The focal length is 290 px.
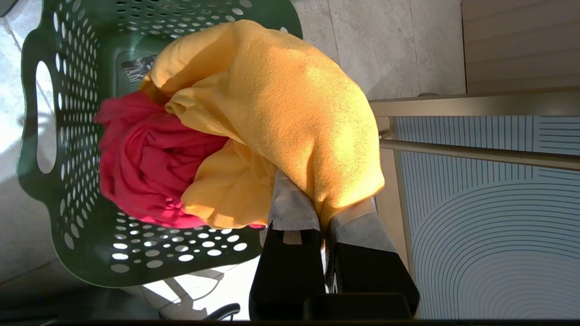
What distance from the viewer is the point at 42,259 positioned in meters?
0.537

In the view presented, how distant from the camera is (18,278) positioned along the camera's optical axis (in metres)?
0.521

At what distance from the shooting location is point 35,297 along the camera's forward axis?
1.768ft

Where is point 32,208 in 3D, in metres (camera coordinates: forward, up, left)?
(0.523, -0.082, 0.470)

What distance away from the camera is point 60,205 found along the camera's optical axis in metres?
0.328

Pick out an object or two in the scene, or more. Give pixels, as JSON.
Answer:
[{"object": "yellow-orange garment", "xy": [281, 113]}, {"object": "green plastic basket", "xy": [81, 245]}, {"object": "red garment", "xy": [145, 172]}]

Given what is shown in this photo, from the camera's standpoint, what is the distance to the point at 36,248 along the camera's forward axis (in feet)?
1.742

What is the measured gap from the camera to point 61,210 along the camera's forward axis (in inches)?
13.01

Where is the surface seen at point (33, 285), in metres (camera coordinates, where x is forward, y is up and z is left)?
(0.534, -0.225, 0.476)

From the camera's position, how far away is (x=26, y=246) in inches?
20.60

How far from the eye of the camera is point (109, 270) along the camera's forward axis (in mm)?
389
